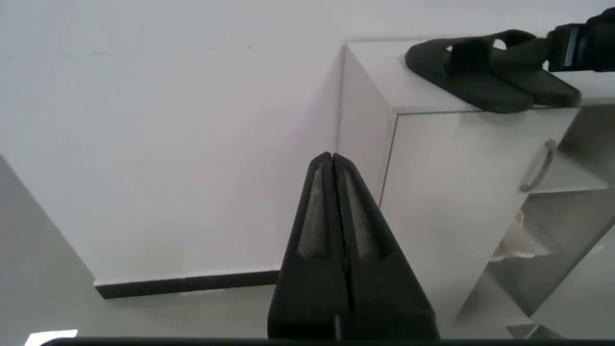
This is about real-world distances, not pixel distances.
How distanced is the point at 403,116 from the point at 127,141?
1.750 feet

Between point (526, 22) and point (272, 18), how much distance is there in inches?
17.76

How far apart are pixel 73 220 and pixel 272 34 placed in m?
0.637

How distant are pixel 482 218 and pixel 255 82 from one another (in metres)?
0.453

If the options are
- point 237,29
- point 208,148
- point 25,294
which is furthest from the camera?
point 25,294

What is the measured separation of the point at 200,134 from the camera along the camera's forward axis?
0.625m

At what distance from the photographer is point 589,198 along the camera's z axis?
0.578 meters

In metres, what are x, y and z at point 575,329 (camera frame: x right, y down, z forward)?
(0.587, 0.332, 0.678)

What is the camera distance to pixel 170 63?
533 mm

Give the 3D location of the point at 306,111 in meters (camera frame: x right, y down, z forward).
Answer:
(-0.001, -0.130, 0.617)

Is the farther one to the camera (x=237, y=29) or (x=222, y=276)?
(x=222, y=276)

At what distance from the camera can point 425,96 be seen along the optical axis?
1.224ft

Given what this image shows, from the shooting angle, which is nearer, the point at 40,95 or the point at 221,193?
the point at 40,95

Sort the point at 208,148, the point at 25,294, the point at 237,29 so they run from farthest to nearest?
the point at 25,294, the point at 208,148, the point at 237,29

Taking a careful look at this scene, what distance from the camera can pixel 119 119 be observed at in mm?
586

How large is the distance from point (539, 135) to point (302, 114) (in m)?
0.387

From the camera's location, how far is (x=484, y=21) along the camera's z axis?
546 millimetres

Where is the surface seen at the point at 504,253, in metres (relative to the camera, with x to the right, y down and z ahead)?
(0.426, 0.164, 0.666)

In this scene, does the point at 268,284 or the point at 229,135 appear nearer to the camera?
the point at 229,135

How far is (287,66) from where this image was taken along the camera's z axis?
55.9 cm

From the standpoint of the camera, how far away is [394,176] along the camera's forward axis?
423mm

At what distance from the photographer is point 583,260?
1.964 feet

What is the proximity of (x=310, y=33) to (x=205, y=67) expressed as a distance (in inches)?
7.55
